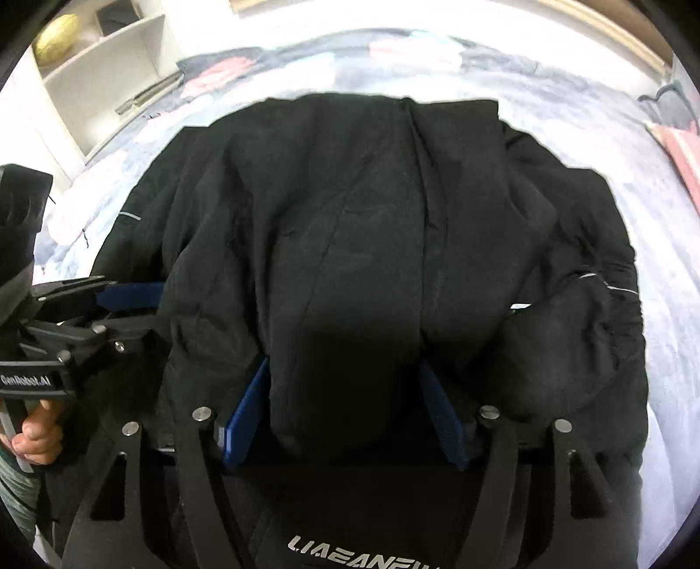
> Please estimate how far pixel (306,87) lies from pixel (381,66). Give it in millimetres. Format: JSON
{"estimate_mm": 165}
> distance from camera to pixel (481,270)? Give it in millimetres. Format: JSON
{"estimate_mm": 110}
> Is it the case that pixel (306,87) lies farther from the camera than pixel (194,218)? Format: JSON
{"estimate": true}
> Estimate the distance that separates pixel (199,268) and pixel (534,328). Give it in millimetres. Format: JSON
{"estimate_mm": 180}
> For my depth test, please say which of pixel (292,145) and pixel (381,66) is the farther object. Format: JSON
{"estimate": "pixel (381,66)"}
